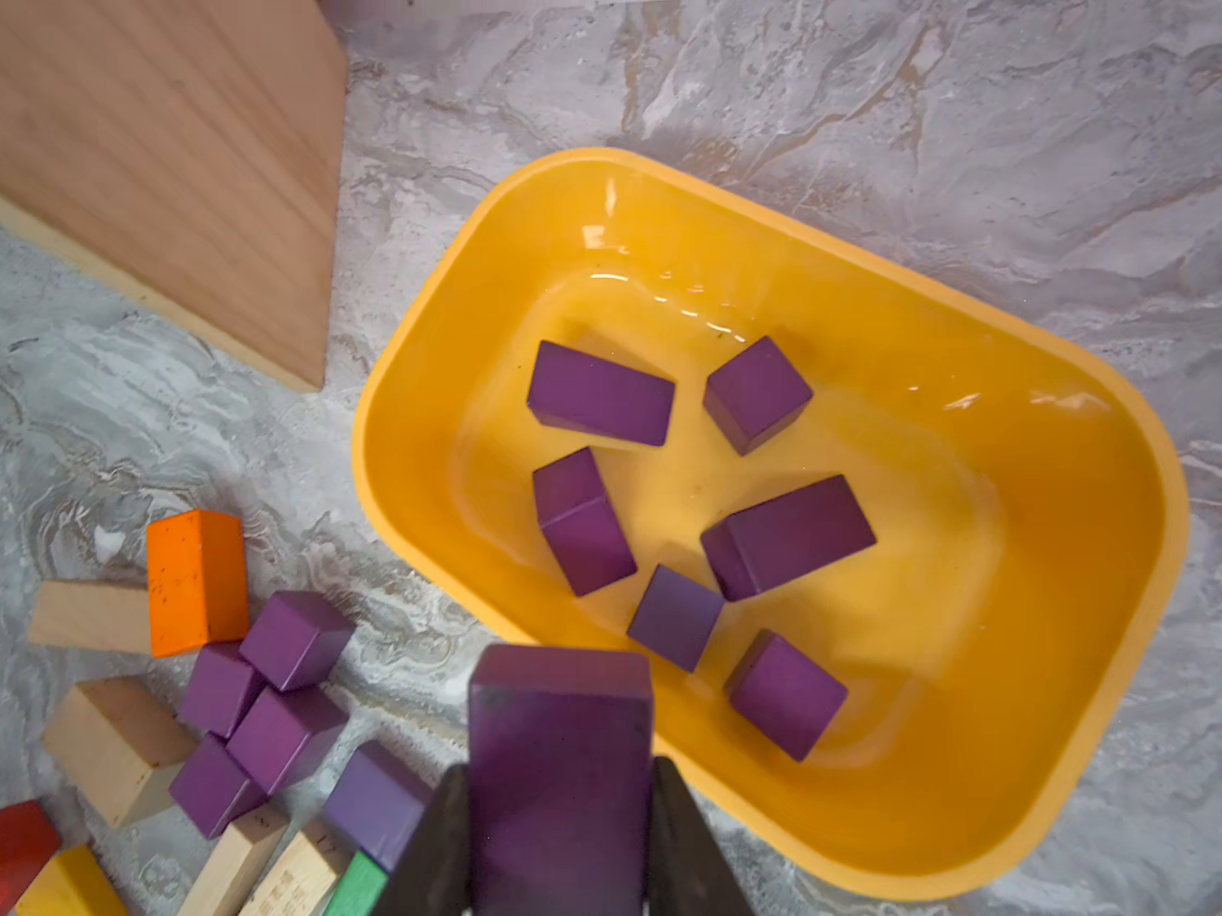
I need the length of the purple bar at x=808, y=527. 2.5 in
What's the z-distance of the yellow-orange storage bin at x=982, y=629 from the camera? 7.9 in
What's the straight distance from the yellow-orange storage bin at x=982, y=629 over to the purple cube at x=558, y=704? 7.8 in
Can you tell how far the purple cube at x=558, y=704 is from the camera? 3.3 in
